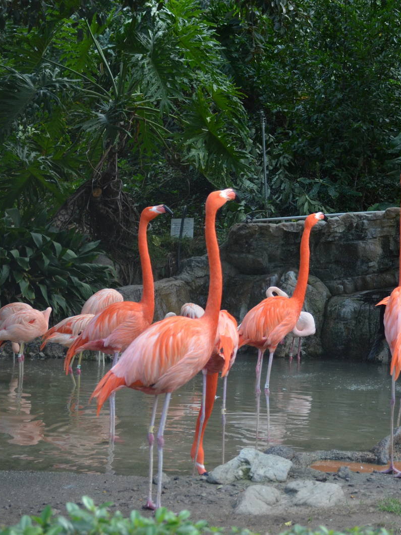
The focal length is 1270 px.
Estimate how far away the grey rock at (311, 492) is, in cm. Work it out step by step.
Edges: (285, 490), (345, 496)
Actual size ≈ 23.4 cm
Size in the image = √((345 − 285)² + (496 − 490)²) = 60 px
Depth = focal length × actual size / size in the image = 1270 × 23.4 / 60 = 495.3 cm
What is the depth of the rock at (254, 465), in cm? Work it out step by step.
Edges: (207, 473), (290, 470)
Actual size ≈ 35.4 cm
Size in the image = √((290 − 207)² + (473 − 470)²) = 83 px
Depth = focal length × actual size / size in the image = 1270 × 35.4 / 83 = 541.7 cm
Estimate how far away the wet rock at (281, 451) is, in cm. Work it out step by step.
Edges: (266, 449), (294, 456)
Actual size ≈ 13.7 cm
Size in the image = √((294 − 266)² + (456 − 449)²) = 29 px
Depth = focal length × actual size / size in the image = 1270 × 13.7 / 29 = 600.0 cm
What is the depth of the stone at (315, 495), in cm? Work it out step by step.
Edges: (285, 491), (345, 497)
Actual size ≈ 23.4 cm
Size in the image = √((345 − 285)² + (497 − 491)²) = 60 px
Depth = focal length × actual size / size in the image = 1270 × 23.4 / 60 = 495.3 cm
